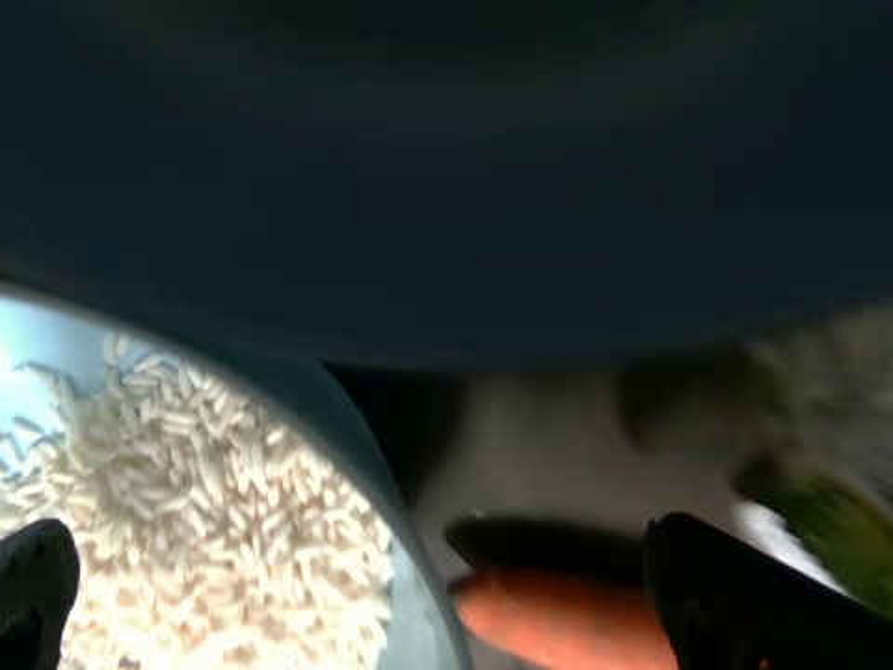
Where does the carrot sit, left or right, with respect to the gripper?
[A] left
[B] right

[B]

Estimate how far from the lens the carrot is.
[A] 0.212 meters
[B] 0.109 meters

[B]

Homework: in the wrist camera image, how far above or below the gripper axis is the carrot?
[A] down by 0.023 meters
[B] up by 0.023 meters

[A]

